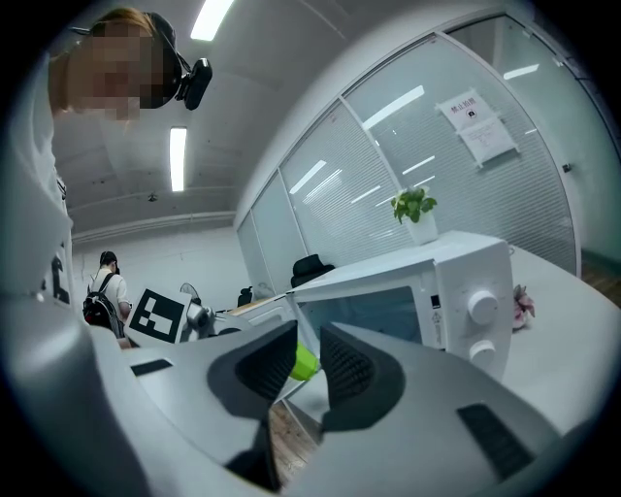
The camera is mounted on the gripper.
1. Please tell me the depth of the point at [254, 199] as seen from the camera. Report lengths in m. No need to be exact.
2.33m.
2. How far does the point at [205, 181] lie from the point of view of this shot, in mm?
2693mm.
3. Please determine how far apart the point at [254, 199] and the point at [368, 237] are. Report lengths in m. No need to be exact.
2.03m.
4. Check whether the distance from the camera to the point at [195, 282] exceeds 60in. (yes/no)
Yes.
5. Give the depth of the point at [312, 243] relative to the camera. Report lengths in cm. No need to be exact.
155cm.
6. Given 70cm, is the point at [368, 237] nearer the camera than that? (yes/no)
No.
